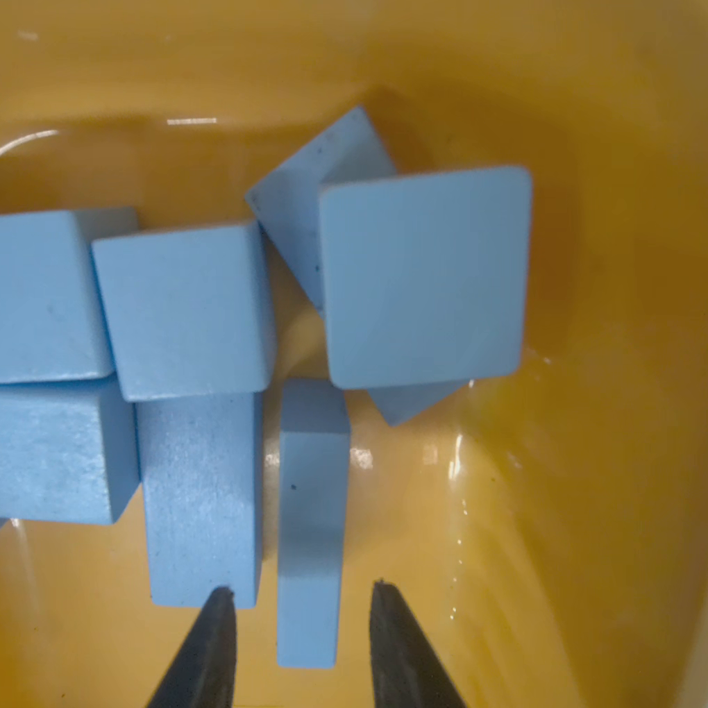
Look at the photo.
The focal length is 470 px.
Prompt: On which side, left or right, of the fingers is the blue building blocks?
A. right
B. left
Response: B

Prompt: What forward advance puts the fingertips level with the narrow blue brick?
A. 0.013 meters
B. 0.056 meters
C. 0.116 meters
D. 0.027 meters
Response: A

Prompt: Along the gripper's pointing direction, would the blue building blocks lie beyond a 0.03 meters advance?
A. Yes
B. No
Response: B

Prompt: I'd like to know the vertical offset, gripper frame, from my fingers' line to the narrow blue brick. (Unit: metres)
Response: 0.006 meters up

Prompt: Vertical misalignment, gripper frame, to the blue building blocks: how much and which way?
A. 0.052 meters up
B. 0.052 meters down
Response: A

